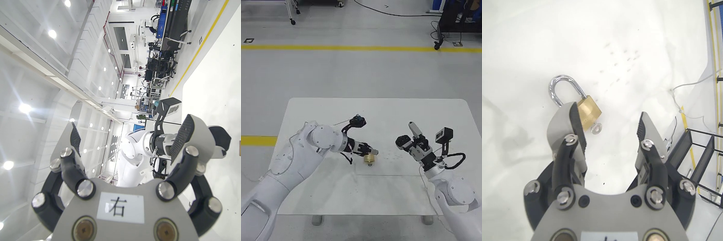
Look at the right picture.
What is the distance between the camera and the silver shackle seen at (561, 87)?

6.2 inches

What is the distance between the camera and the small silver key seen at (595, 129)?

7.5 inches

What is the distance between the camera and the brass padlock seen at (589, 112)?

6.7 inches

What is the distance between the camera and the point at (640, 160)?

3.6 inches

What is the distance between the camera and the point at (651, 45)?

9.1 inches

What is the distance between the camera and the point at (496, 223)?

6.1 inches

